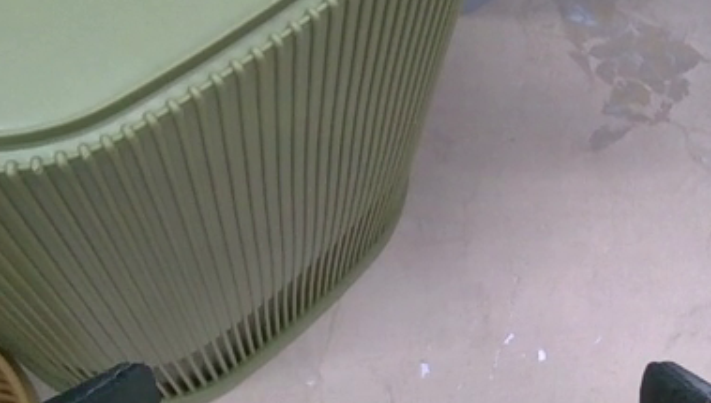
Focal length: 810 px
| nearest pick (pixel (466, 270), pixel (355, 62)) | pixel (355, 62) |
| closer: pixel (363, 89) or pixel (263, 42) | pixel (263, 42) |
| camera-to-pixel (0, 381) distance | 40.6 centimetres |
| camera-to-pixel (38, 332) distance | 28.0 centimetres |
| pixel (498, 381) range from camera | 46.1 centimetres |
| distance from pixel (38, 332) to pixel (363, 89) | 13.9 centimetres |
